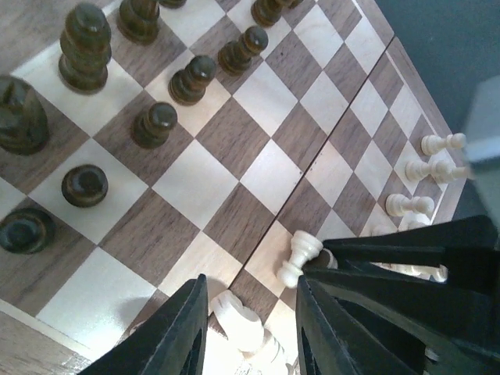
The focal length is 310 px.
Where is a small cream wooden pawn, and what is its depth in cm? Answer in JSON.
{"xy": [398, 205], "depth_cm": 20.4}
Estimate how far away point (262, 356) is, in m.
0.135
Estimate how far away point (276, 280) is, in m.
0.159
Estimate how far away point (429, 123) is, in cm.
24.5
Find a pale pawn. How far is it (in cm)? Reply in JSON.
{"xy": [306, 246], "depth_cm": 15.5}
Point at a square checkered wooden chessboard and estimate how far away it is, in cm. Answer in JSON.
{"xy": [302, 142], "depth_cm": 17.4}
